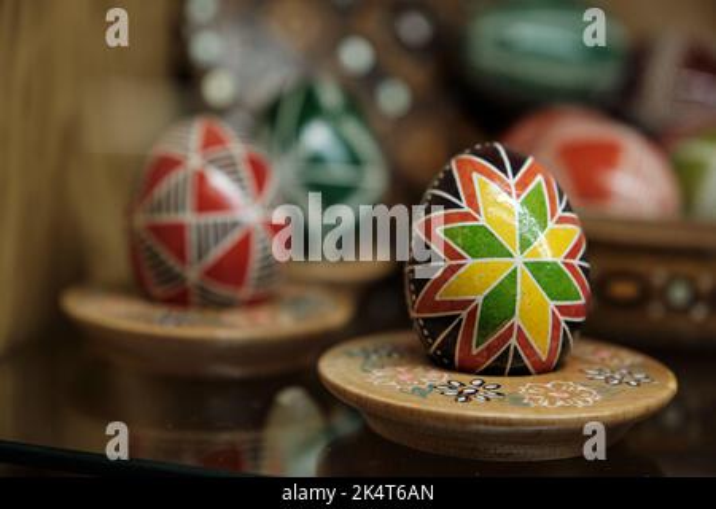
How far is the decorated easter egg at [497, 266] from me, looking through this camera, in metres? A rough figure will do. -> It's 0.34m away.
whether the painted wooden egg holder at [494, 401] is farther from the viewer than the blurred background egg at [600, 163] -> No
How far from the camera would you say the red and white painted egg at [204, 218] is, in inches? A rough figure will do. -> The red and white painted egg at [204, 218] sits about 16in away.
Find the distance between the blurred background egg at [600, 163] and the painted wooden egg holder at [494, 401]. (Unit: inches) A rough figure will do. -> Looks like 6in.
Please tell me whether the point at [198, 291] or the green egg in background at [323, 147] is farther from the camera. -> That would be the green egg in background at [323, 147].
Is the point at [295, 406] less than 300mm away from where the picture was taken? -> No
